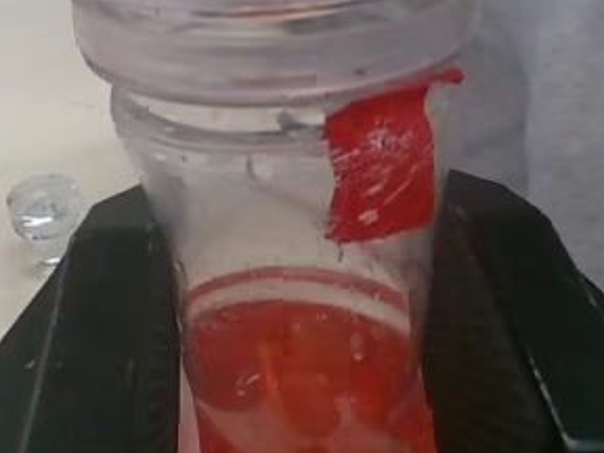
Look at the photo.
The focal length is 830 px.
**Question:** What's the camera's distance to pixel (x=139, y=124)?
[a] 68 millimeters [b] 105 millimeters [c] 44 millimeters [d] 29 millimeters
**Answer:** [a]

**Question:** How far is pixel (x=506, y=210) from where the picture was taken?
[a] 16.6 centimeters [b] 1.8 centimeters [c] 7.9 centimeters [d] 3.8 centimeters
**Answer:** [c]

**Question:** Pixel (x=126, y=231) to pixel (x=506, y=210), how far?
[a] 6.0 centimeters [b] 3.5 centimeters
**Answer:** [b]

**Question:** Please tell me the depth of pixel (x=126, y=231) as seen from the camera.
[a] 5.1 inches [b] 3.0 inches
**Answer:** [b]

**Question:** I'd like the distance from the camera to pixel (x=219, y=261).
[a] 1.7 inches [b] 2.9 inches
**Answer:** [b]

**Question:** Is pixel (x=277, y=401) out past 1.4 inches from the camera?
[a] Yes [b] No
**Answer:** [a]

